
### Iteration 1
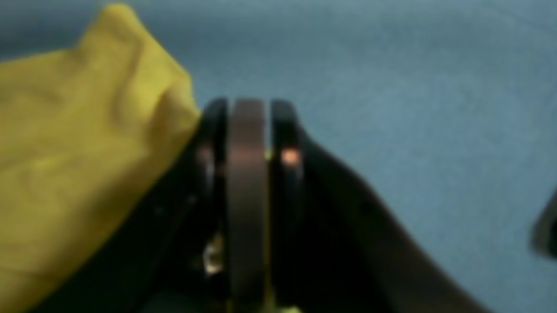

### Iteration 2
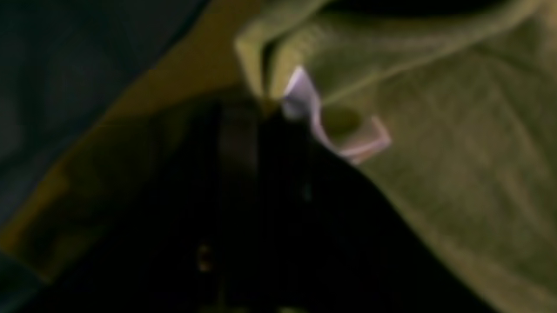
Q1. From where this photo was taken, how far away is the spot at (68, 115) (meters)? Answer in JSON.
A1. {"estimate_m": 0.187}

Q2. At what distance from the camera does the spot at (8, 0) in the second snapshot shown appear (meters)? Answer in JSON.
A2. {"estimate_m": 0.189}

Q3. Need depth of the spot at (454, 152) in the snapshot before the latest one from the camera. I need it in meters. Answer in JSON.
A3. {"estimate_m": 0.194}

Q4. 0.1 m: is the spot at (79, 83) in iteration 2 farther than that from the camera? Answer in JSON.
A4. {"estimate": true}

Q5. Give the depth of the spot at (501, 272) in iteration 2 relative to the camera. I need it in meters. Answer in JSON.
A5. {"estimate_m": 0.173}

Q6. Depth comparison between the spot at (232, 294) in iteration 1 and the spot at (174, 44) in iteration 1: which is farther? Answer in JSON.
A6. {"estimate": "spot at (174, 44) in iteration 1"}

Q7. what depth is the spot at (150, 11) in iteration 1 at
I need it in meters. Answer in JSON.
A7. {"estimate_m": 0.205}

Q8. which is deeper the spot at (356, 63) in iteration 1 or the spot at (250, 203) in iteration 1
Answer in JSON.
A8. {"estimate": "spot at (356, 63) in iteration 1"}

